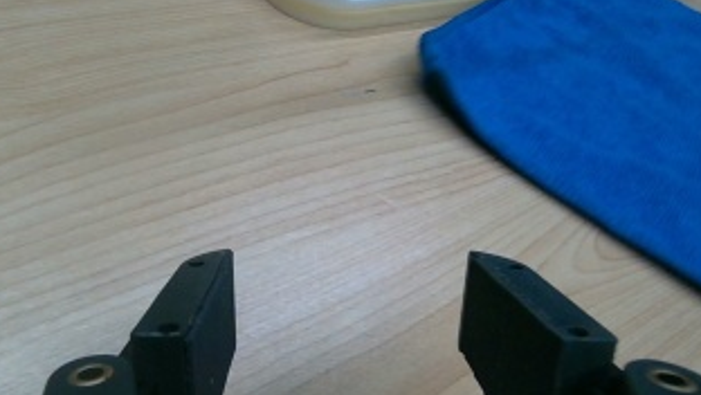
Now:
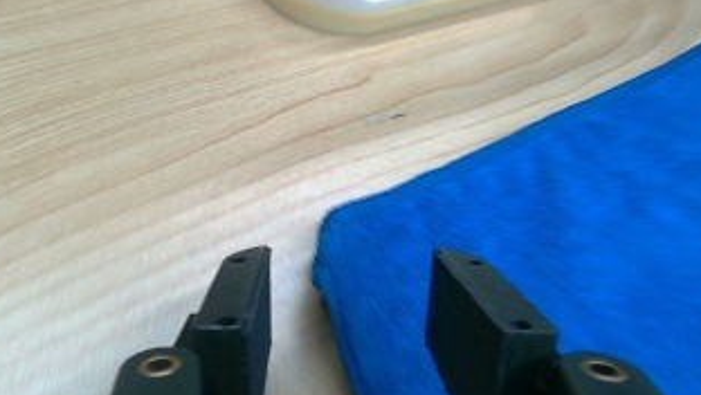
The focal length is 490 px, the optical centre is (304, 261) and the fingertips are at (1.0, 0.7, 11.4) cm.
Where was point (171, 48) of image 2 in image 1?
[184, 26]
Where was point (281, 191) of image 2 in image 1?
[270, 137]
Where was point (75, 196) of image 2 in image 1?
[104, 125]
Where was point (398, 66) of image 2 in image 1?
[373, 55]
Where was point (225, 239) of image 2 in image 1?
[225, 166]
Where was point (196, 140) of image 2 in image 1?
[202, 94]
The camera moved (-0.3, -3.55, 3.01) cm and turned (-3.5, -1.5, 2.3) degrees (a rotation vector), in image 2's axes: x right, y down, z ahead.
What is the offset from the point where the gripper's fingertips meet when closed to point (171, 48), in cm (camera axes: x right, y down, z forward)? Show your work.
In image 1: (184, 26)
Lens distortion: small
Corrected for the turn = (184, 26) rotated by (3.5, 1.5, -2.3) degrees = (184, -5)
Disparity in y = -5 - 48 = -53 px
Pixels from centre = -5 - 261 = -266 px
Depth = (focal length * move down - pixels from centre * move ahead) / disparity = (490 * (-3.55) - (-266) * 3.01) / (-53) = (-1739.5 - (-800.66)) / (-53) = -938.84 / (-53) = 17.7 cm
Right of the camera = (x - centre x) * depth / focal length = (171 - 304) * 17.7 / 490 = -4.8 cm
Down from the camera = (y - centre y) * depth / focal length = (48 - 261) * 17.7 / 490 = -7.7 cm
Offset = (right, down, depth) - fingertips = (-4.8, -7.7, 17.7) - (1.0, 0.7, 11.4) = (-5.8, -8.4, 6.3) cm
Would closing now pinch that exact spot? no
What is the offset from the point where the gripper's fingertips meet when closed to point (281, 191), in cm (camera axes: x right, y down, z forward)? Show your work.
In image 1: (270, 137)
Lens distortion: small
Corrected for the turn = (270, 137) rotated by (3.5, 1.5, -2.3) degrees = (277, 106)
Disparity in y = 106 - 191 = -85 px
Pixels from centre = 106 - 261 = -155 px
Depth = (focal length * move down - pixels from centre * move ahead) / disparity = (490 * (-3.55) - (-155) * 3.01) / (-85) = (-1739.5 - (-466.55)) / (-85) = -1272.95 / (-85) = 15.0 cm
Right of the camera = (x - centre x) * depth / focal length = (281 - 304) * 15.0 / 490 = -0.7 cm
Down from the camera = (y - centre y) * depth / focal length = (191 - 261) * 15.0 / 490 = -2.1 cm
Offset = (right, down, depth) - fingertips = (-0.7, -2.1, 15.0) - (1.0, 0.7, 11.4) = (-1.7, -2.8, 3.6) cm
Would closing now pinch that exact spot? no
